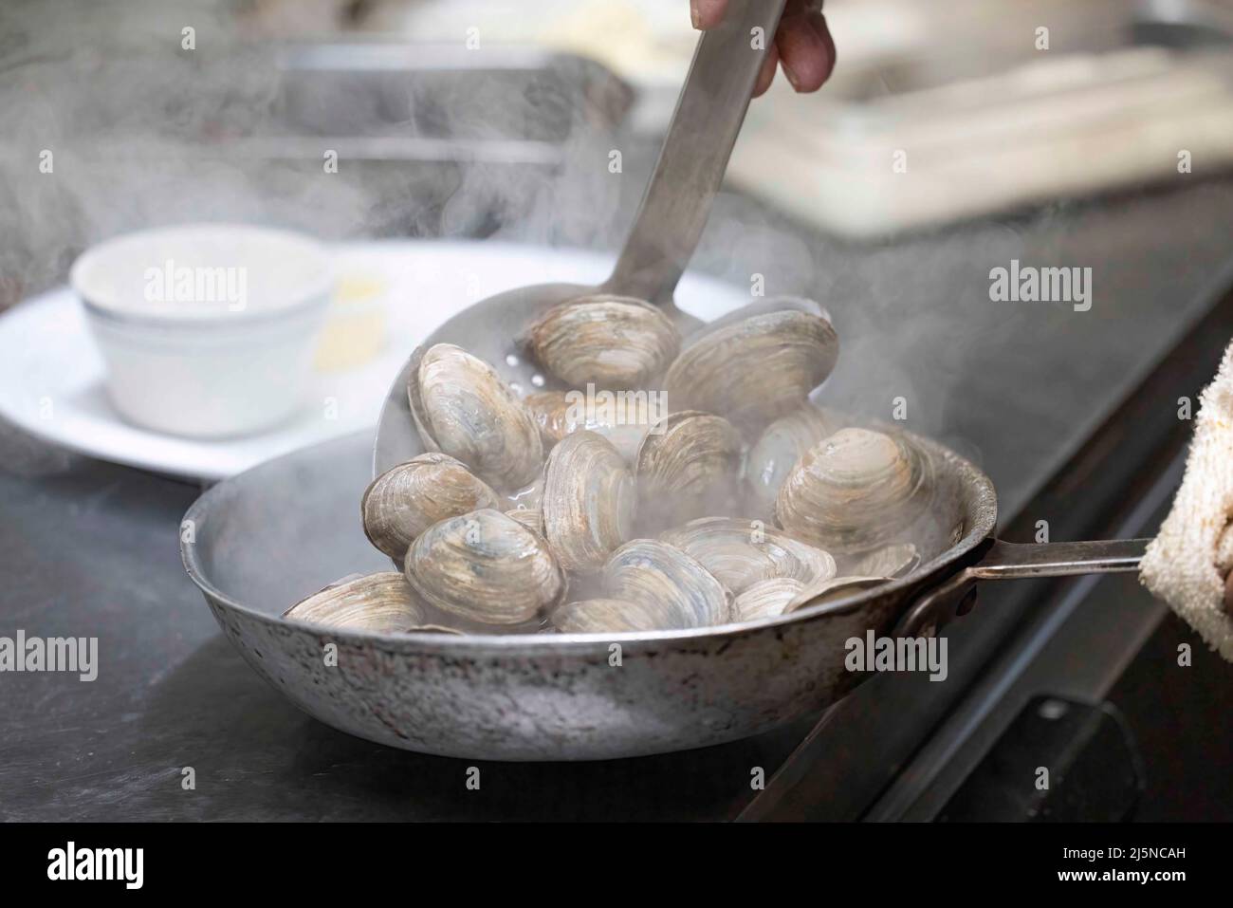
Q1. For the log: distance between the clam shell @ (366, 606) and the frying pan @ (566, 670) (centimetres)? Say it as you would aloud.
A1. nine centimetres

Q2. Can you estimate how wide the white ceramic ramekin @ (206, 324) actually is (centimetres)? Say it as you would aloud.
A2. ten centimetres

Q3. Along its longest axis, how long is the pile of clam @ (632, 484) (centimetres)? Say it as you would aloud.
A3. twenty-two centimetres

